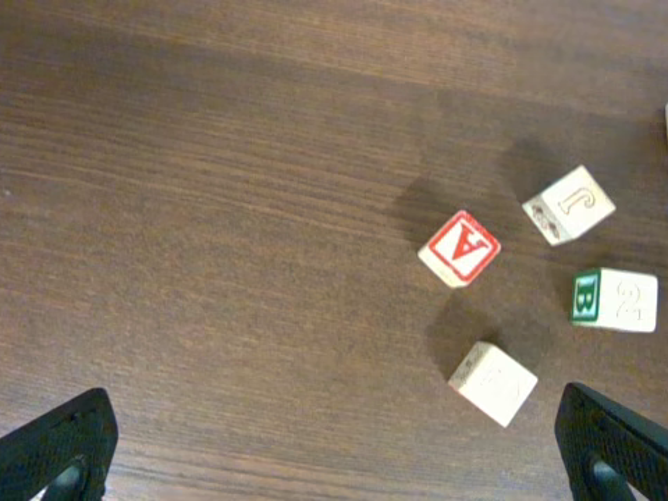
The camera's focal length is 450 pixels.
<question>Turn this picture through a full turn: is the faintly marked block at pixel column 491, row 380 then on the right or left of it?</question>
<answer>right</answer>
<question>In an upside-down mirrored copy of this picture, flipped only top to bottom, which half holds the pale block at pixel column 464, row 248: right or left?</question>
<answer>right</answer>
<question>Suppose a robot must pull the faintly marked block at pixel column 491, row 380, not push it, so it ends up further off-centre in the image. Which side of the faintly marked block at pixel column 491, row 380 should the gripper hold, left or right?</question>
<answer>right</answer>
